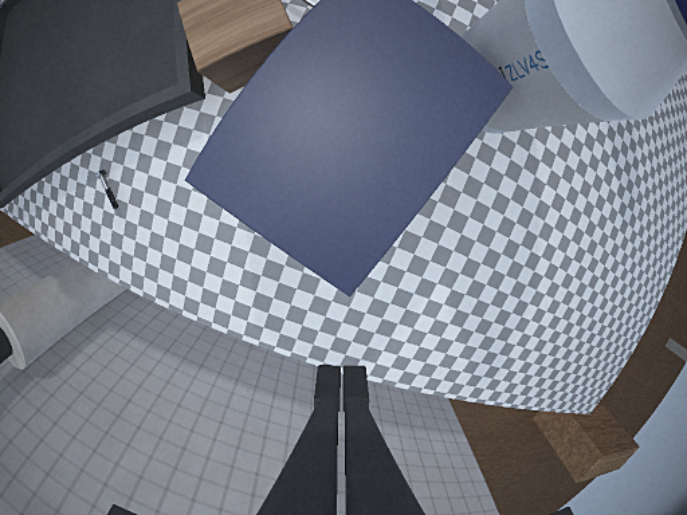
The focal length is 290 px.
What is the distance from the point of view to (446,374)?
21.6 centimetres

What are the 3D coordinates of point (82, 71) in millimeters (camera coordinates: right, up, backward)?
(-201, 143, -129)

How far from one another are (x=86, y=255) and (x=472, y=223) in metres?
0.295

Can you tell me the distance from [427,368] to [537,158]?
177 mm

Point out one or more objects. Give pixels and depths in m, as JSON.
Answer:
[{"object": "block", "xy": [232, 36], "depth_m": 0.101}, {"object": "bottle", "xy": [576, 63], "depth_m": 0.057}, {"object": "box", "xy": [348, 133], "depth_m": 0.090}, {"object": "bolt", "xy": [108, 188], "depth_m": 0.157}]

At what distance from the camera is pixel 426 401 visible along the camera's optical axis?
58.1cm

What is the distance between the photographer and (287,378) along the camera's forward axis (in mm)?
502

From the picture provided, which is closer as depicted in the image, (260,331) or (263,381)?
(260,331)

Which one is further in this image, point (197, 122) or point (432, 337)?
point (432, 337)

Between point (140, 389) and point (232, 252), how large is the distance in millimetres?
331

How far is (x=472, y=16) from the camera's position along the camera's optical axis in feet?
0.451

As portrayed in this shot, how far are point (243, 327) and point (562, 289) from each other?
256 mm

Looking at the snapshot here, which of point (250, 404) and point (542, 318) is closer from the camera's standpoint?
point (542, 318)

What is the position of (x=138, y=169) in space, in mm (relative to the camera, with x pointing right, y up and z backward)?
(-139, 60, -160)

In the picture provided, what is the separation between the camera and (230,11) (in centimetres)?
9.6

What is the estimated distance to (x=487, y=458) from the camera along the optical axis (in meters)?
1.467

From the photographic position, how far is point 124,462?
21.6 cm

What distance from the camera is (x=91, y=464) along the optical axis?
0.186 meters
